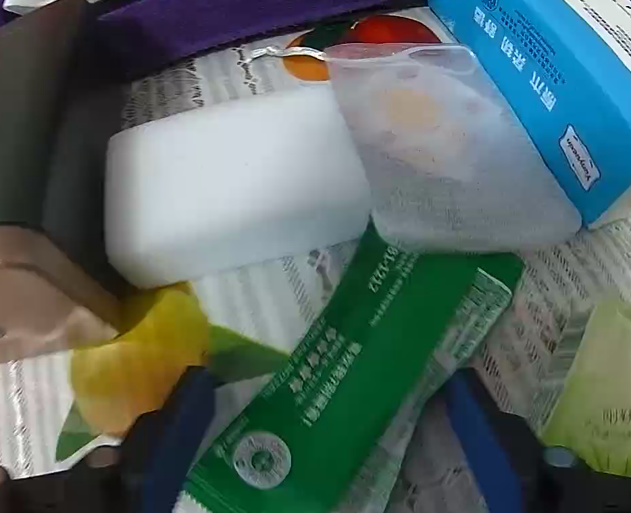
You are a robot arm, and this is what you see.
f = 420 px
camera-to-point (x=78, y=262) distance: 10 cm.
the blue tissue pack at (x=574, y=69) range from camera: 12 cm.
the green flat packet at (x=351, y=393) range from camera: 11 cm.
